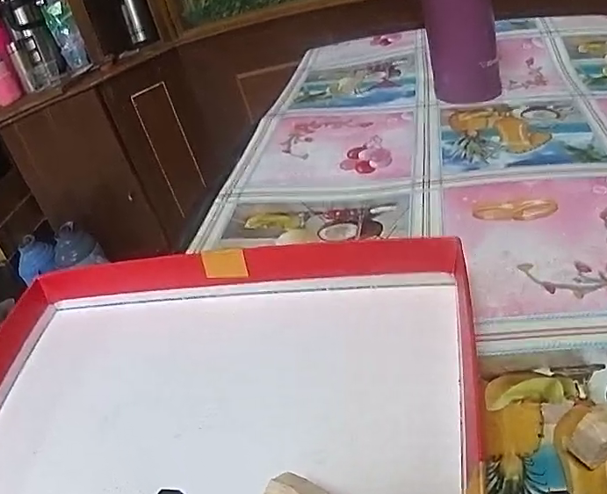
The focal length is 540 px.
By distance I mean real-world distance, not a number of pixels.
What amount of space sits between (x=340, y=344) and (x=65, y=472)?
148mm

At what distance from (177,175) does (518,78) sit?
1244 mm

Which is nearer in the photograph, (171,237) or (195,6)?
(195,6)

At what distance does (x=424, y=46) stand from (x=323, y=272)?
0.427 m

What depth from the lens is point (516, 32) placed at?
567mm

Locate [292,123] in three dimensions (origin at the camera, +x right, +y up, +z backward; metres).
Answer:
(-0.011, 0.116, -0.502)

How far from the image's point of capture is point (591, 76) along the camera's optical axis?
0.484 meters

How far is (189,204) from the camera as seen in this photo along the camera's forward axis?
5.388 ft

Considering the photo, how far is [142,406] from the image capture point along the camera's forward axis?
0.817 feet

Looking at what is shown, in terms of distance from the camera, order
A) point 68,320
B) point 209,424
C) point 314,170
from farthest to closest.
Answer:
point 314,170
point 68,320
point 209,424

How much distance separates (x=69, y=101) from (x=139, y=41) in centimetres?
28.8

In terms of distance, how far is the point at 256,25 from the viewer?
1.352 m

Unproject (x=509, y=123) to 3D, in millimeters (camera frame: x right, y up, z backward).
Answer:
(167, 108, -422)

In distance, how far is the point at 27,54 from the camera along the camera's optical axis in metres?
1.547

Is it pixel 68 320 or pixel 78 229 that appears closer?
pixel 68 320

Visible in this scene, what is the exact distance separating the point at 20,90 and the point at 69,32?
10.01 inches

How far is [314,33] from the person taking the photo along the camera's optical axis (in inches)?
52.61

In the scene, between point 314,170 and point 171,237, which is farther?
point 171,237

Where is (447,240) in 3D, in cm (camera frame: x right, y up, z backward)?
(7.0, 0.4, -25.9)

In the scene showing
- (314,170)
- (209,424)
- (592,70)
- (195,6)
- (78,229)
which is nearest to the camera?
(209,424)

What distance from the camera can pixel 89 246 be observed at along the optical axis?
155.8cm

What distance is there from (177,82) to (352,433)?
143.5 centimetres

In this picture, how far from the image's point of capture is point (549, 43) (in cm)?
53.7
